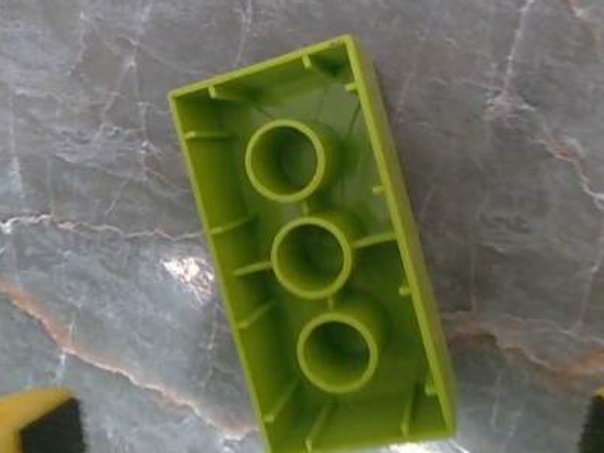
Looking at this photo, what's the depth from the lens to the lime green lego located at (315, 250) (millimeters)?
Approx. 108 millimeters.

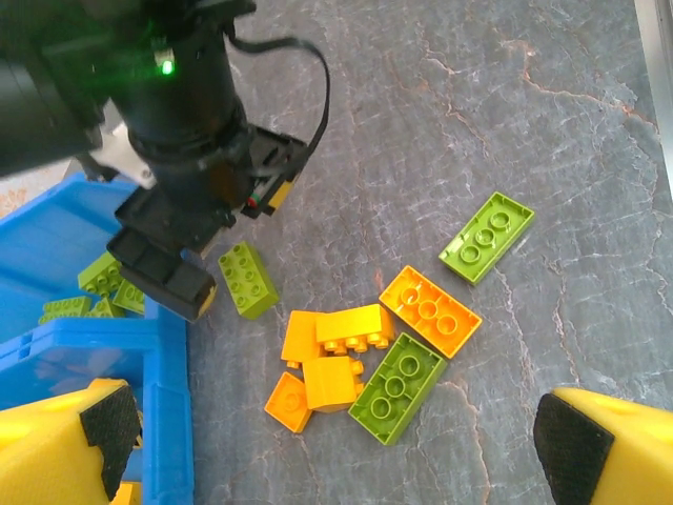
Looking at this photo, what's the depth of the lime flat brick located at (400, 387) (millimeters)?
Approx. 272 millimeters.

